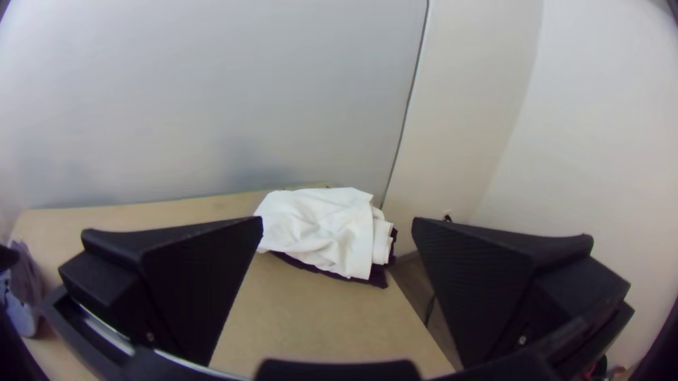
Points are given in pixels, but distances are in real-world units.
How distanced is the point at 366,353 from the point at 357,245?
0.19 meters

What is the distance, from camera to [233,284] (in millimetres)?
75

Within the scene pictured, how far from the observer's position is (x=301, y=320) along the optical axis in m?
0.33

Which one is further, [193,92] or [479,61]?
[479,61]

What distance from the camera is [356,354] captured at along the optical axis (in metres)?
0.29

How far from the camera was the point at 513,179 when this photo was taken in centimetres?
123.6

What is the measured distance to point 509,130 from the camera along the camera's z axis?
120.1 cm

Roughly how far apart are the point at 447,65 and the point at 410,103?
201 millimetres

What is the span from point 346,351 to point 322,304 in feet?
0.32

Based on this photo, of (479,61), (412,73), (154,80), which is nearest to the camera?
(154,80)

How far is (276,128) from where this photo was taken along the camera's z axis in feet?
2.00

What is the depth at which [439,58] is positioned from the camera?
70.9cm

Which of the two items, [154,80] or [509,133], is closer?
[154,80]

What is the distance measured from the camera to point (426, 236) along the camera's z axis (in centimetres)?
9.2

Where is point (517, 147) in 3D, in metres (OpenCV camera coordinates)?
(1.086, -0.085, 1.193)

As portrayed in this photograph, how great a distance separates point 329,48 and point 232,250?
0.57 metres

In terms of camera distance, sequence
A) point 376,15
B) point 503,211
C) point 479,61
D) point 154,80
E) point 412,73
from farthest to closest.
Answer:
point 503,211, point 479,61, point 412,73, point 376,15, point 154,80

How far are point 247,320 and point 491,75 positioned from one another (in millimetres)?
1185

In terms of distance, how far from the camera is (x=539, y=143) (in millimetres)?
1045

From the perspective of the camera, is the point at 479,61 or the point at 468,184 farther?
the point at 468,184

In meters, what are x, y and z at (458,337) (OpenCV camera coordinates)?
(0.042, 0.062, 0.061)

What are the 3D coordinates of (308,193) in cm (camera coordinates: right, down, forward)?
(-6.7, 6.9, 51.5)

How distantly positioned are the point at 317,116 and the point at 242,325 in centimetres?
52.2
